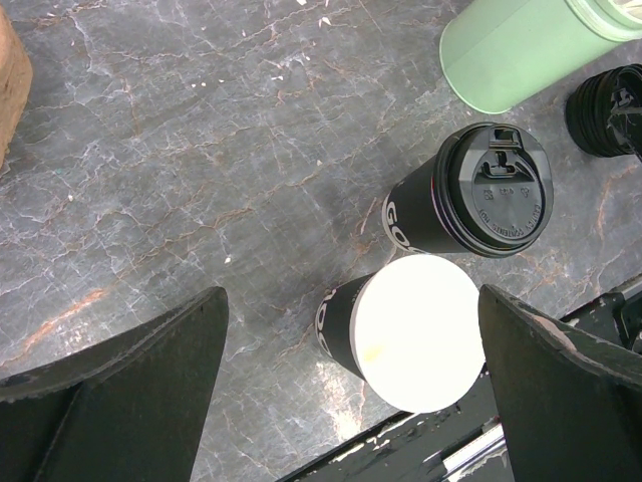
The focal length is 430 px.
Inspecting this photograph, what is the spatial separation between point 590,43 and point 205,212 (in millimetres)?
309

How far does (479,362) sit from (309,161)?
0.199m

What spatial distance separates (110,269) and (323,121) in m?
0.194

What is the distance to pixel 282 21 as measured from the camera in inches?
14.15

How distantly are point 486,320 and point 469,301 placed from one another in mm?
126

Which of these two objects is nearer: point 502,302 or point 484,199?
point 502,302

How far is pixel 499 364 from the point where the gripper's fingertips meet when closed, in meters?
0.052

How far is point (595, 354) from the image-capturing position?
0.081 meters

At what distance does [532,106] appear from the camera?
445 millimetres

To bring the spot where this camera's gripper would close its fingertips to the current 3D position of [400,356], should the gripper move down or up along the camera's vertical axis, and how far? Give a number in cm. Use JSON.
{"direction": "down", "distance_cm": 4.5}

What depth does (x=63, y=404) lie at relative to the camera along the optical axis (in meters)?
0.069

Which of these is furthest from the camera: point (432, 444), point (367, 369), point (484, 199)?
point (432, 444)

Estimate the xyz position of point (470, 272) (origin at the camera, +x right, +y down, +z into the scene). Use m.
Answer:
(0.139, 0.029, 0.390)

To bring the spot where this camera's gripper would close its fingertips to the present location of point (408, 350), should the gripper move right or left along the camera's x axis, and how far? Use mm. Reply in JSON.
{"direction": "right", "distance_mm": 38}

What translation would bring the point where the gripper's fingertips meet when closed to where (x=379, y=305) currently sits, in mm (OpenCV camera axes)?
(22, 16, 86)

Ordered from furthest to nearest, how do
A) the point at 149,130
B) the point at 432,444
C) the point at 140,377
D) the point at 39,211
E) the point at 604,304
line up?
the point at 604,304 → the point at 432,444 → the point at 149,130 → the point at 39,211 → the point at 140,377

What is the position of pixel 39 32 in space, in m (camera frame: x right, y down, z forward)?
(-0.185, -0.137, 0.300)

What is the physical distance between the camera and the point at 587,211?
0.453 metres

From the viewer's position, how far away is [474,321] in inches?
9.96

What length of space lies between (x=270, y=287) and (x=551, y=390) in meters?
0.254

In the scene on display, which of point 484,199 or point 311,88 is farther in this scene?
point 311,88

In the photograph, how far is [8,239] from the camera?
0.279m

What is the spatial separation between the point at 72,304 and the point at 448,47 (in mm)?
372

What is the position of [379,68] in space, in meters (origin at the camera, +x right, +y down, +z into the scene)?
(0.053, -0.154, 0.385)

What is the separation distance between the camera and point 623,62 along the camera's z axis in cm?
51.0

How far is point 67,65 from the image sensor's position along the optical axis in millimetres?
303
